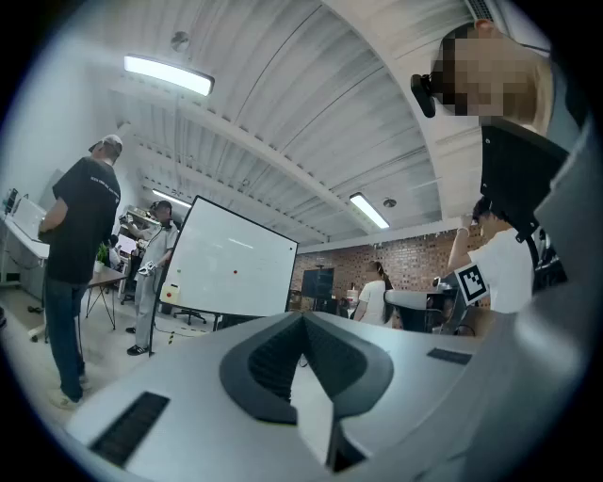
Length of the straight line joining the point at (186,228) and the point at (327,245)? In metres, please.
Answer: approx 4.18 m
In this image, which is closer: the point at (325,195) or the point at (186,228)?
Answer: The point at (186,228) is closer.
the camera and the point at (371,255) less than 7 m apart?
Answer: yes
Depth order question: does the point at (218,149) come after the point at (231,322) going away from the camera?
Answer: yes
